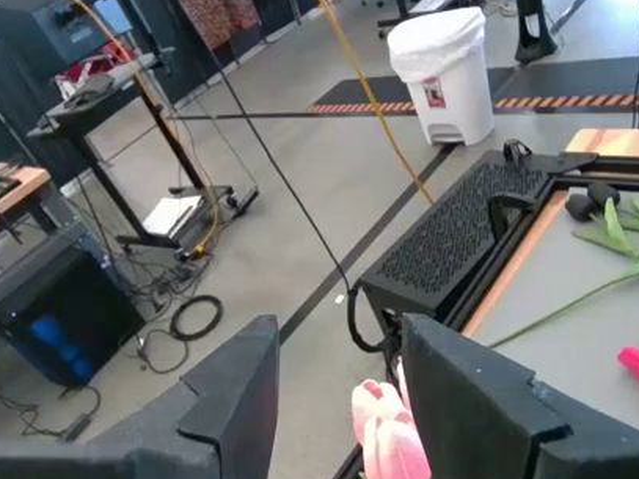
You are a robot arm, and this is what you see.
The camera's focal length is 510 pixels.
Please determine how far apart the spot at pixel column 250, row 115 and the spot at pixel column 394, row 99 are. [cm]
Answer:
141
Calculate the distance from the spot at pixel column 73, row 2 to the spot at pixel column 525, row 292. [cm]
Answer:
242
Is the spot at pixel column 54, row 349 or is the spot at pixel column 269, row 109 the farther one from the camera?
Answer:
spot at pixel column 269, row 109
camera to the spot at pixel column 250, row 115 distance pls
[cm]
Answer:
432
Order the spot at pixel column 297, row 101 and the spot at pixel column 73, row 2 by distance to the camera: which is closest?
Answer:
spot at pixel column 73, row 2
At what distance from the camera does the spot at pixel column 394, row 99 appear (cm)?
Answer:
343
